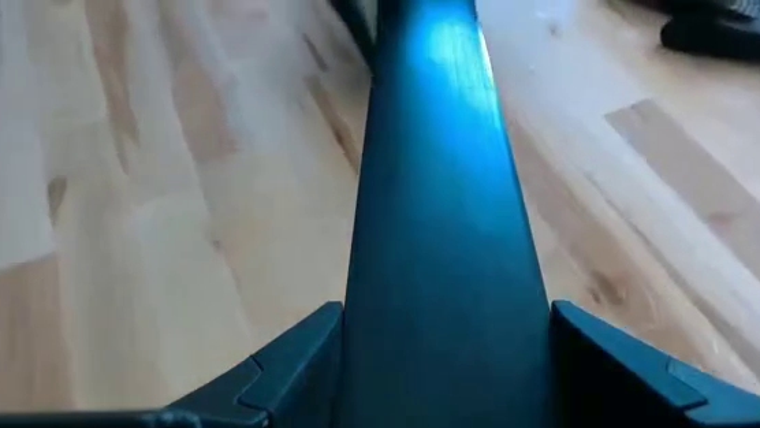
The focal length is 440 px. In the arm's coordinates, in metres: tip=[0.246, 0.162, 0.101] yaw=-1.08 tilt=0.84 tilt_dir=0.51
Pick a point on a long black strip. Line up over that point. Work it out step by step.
Long black strip: pixel (443, 423)
Spot straight below the gripper: (448, 322)
Error right in the picture ≈ -0.003 m
Error up in the picture ≈ -0.025 m
Picture right, in the arm's axes = (cos(yaw), sin(yaw)) = (cos(-1.08), sin(-1.08)) = (0.471, -0.882)
Picture up, in the arm's axes = (-sin(yaw), cos(yaw)) = (0.882, 0.471)
Move = error right × picture right + error up × picture up = -0.003 × (0.471, -0.882) + (-0.025) × (0.882, 0.471) = (-0.023, -0.009) m
Target = tip + move = (0.246, 0.162) + (-0.023, -0.009) = (0.223, 0.153) m
Length of the move = √((-0.023)² + (-0.009)²) = 0.025 m
Lined up before moving (within 0.02 m)? 0.025 ≥ 0.02, so no
